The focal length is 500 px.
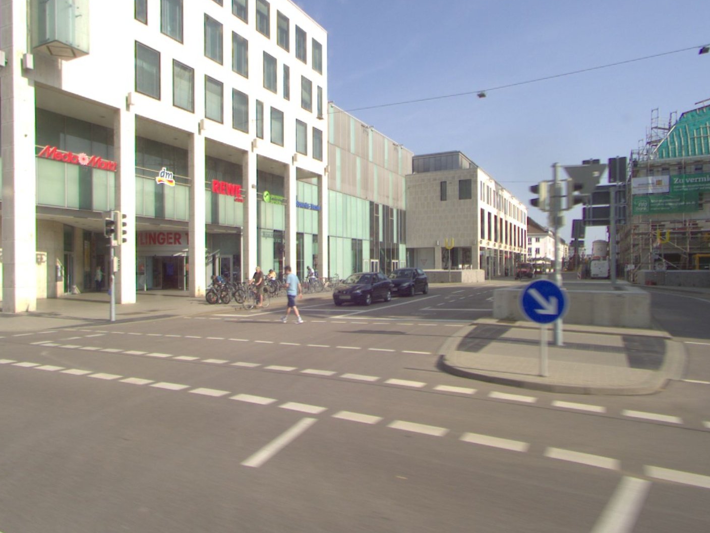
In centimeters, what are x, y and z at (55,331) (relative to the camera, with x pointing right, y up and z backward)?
(-852, -178, -1337)

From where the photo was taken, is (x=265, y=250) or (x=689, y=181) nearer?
(x=265, y=250)

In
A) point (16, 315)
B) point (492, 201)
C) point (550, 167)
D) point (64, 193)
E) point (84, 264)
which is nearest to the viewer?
point (550, 167)

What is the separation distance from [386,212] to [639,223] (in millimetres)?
30468

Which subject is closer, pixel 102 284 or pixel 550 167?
pixel 550 167

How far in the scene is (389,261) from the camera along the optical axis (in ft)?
247

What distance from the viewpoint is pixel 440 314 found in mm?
17764

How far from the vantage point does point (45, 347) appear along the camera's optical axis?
33.4ft

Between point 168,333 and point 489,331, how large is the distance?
27.2 ft

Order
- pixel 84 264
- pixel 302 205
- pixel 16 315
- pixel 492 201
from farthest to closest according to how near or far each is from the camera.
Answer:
pixel 492 201, pixel 302 205, pixel 84 264, pixel 16 315

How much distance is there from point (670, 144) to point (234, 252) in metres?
50.7

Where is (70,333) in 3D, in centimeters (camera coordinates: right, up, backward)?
(-766, -174, -1271)

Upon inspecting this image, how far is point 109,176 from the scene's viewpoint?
26.3 meters

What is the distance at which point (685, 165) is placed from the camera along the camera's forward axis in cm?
5649

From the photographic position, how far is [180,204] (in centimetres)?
3121

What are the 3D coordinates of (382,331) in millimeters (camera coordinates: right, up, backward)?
(688, -1602, -12899)

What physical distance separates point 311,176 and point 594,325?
1241 inches

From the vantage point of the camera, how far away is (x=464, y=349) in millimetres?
9852

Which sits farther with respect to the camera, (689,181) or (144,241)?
(689,181)

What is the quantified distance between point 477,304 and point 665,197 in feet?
151

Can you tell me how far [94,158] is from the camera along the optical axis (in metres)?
22.0

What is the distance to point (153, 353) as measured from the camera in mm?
9413

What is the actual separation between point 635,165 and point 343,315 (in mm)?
55209
